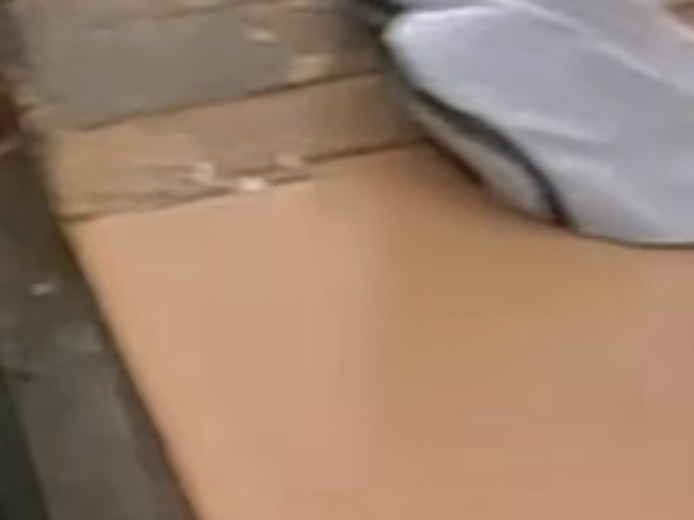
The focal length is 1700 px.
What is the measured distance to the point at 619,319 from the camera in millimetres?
977

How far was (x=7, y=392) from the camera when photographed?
5.800 feet

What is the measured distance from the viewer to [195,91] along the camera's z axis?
3.701 ft

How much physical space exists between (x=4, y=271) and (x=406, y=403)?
41.75 inches

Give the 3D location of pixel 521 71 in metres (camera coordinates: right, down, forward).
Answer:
(0.110, -0.119, 1.075)

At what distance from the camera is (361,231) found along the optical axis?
102.5 cm

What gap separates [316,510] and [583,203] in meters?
0.28

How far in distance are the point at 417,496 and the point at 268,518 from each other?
0.09m

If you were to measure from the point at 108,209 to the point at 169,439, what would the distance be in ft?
0.66

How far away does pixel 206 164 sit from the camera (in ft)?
3.50

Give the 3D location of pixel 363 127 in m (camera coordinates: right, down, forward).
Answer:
(0.011, -0.086, 1.106)

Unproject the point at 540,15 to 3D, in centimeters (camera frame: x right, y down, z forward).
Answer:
(12.7, -16.0, 111.9)

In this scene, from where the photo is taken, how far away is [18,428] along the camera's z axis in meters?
1.75

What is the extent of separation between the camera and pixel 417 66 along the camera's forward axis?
106.8cm

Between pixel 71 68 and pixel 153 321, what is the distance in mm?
254

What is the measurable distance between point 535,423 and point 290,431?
136mm

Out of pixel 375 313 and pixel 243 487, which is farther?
pixel 375 313

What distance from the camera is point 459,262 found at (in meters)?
1.01

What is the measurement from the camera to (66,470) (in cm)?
159.3
